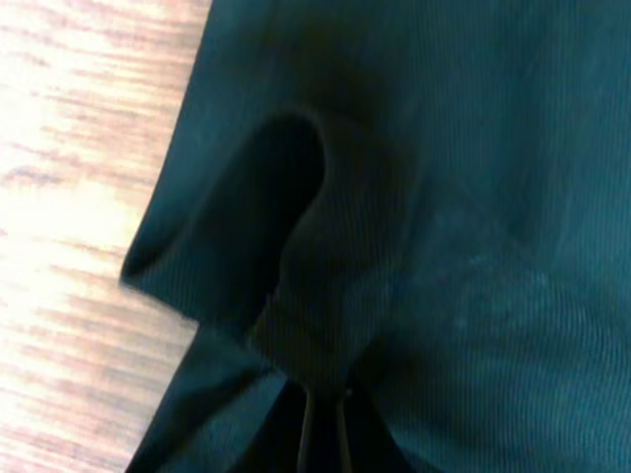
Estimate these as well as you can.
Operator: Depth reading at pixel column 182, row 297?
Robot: 9.8 centimetres
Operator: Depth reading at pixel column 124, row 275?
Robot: 10.9 centimetres
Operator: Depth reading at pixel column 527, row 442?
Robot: 9.7 centimetres
